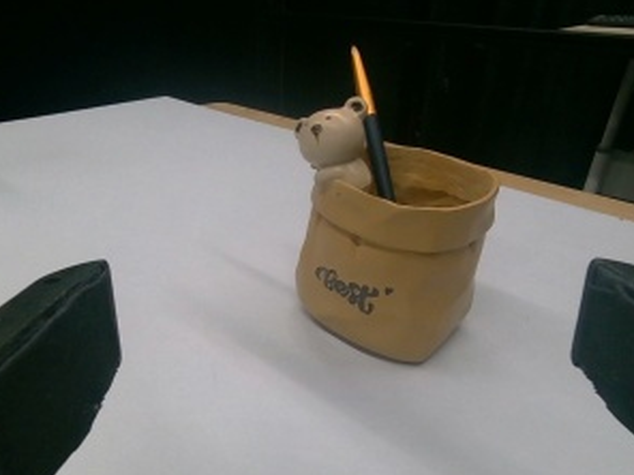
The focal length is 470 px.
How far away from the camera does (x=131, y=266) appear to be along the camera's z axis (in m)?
0.268

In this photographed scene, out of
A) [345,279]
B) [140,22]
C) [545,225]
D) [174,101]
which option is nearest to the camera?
[345,279]

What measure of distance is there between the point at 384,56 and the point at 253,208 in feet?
4.458

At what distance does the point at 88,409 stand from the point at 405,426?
133mm

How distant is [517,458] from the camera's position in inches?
6.59

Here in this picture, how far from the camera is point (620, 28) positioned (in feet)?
3.898

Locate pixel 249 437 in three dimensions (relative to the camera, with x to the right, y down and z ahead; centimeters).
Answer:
(-2.5, 7.4, 16.9)

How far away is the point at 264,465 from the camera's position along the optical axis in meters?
0.158

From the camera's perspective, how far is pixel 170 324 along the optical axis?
8.77 inches

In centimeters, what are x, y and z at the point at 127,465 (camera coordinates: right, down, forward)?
(-6.5, 7.8, 15.5)

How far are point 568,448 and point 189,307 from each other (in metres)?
0.176

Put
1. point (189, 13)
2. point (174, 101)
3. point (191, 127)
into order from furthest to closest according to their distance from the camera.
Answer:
1. point (189, 13)
2. point (174, 101)
3. point (191, 127)

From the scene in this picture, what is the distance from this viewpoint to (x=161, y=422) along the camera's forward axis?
17.2 centimetres

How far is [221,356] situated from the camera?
206mm

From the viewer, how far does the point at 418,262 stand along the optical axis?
0.182 meters

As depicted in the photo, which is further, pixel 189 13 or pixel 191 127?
pixel 189 13

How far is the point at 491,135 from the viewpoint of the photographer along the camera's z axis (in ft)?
5.861

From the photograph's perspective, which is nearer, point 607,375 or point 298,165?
point 607,375

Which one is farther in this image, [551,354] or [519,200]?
[519,200]

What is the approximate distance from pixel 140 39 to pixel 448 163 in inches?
41.71

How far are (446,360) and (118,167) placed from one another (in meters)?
0.332

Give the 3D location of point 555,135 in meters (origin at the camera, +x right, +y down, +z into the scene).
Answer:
(0.814, -0.347, 1.617)

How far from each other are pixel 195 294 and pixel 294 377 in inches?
3.16
